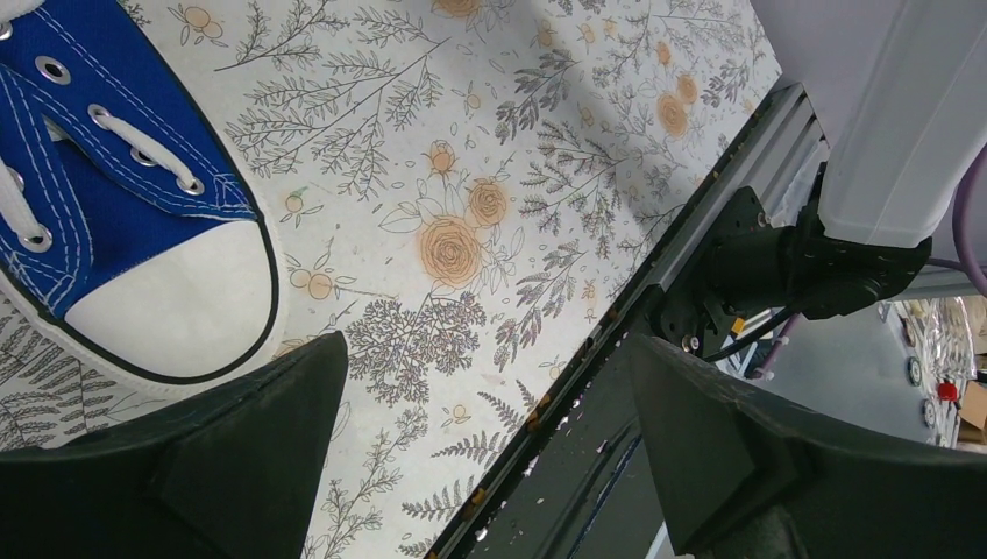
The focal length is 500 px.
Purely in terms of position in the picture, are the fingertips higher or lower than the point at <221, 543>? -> Higher
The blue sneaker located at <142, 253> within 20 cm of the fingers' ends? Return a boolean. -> True
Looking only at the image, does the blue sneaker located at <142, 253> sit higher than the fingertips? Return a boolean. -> True
